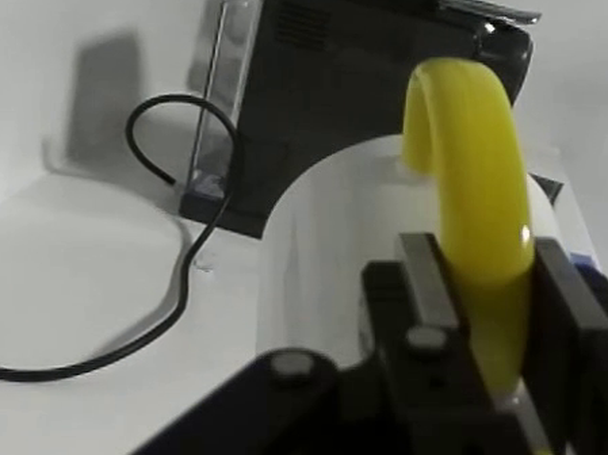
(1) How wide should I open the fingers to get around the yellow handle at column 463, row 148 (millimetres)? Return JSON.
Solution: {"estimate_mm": 16}
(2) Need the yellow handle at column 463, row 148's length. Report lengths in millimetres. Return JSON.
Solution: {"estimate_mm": 63}
